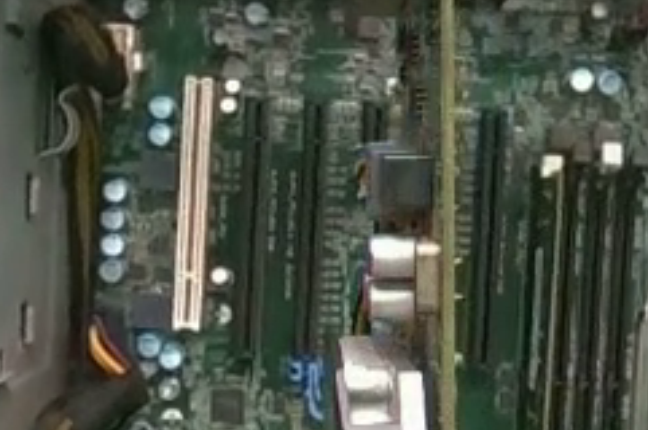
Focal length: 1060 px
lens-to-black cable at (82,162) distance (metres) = 0.353
